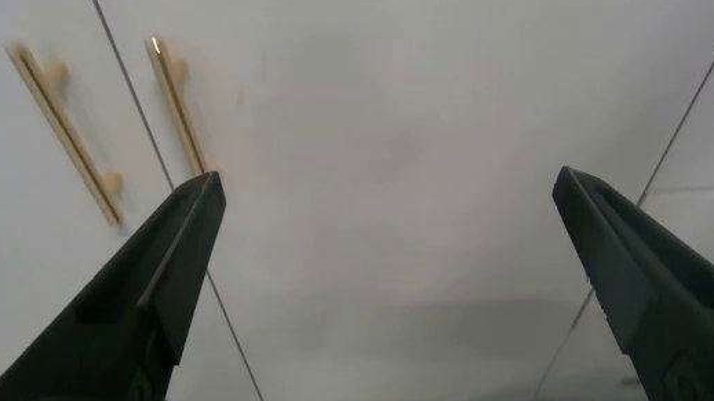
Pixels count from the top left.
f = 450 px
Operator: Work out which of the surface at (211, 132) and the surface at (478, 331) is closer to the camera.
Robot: the surface at (211, 132)
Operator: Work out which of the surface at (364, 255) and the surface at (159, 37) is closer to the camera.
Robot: the surface at (159, 37)
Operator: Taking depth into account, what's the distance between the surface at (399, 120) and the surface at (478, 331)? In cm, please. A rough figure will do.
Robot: about 33 centimetres
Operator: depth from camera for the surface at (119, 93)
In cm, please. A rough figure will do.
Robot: about 30 centimetres
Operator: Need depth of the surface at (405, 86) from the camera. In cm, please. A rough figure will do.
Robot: about 30 centimetres
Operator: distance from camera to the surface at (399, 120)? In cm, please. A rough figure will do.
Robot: about 32 centimetres
